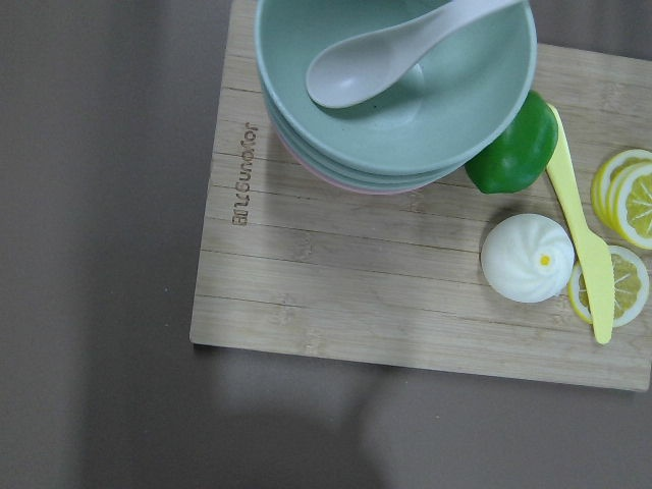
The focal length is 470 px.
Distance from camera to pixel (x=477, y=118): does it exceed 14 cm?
Yes

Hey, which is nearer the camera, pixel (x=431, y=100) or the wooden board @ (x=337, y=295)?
Pixel (x=431, y=100)

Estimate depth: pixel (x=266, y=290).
About 32.5 cm

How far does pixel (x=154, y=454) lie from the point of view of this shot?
About 33.4 cm

